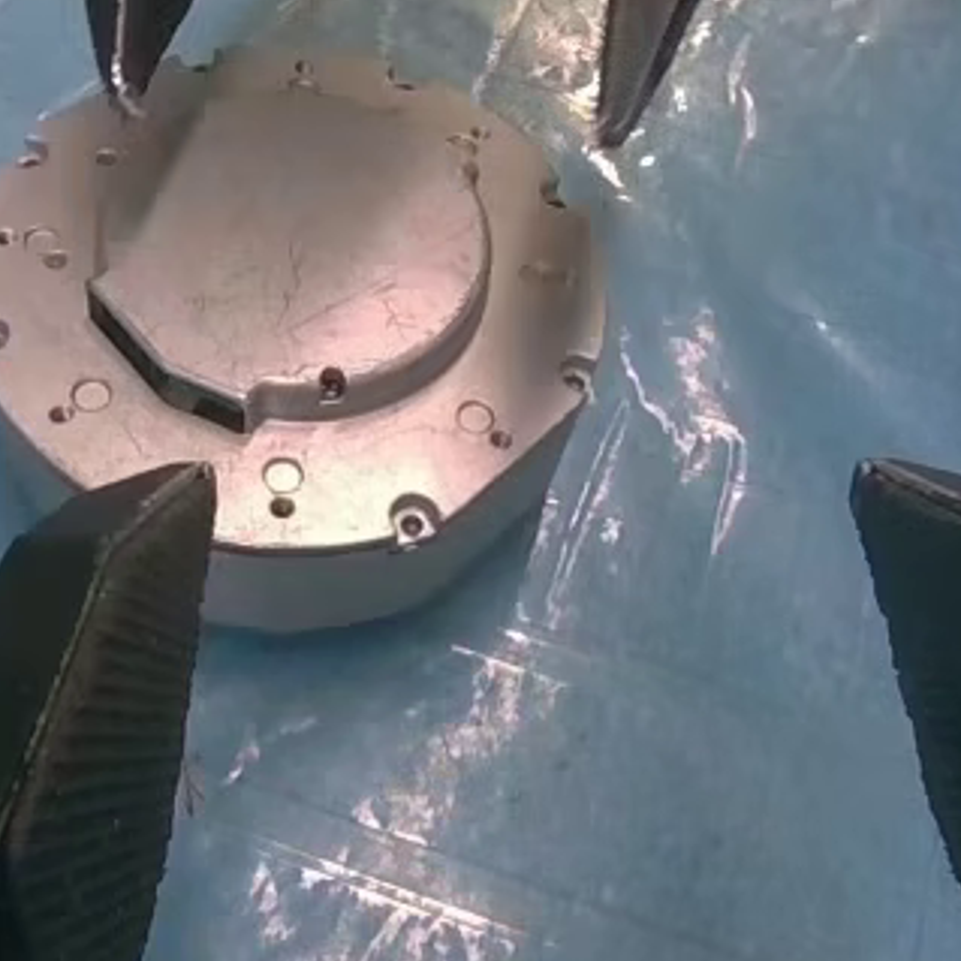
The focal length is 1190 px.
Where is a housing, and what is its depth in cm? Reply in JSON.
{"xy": [311, 537], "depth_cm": 15.2}
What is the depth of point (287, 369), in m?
0.157
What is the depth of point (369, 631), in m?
0.189
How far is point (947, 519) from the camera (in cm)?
8.7
